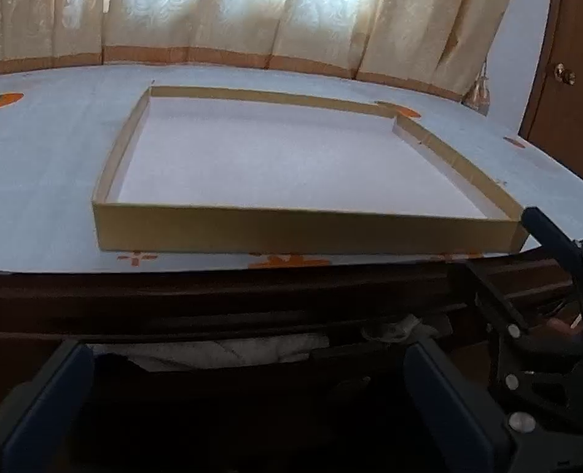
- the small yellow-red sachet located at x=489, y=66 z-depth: Not found
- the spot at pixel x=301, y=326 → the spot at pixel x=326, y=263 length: 46 mm
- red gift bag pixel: Not found
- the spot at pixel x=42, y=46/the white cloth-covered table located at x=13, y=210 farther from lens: The spot at pixel x=42, y=46
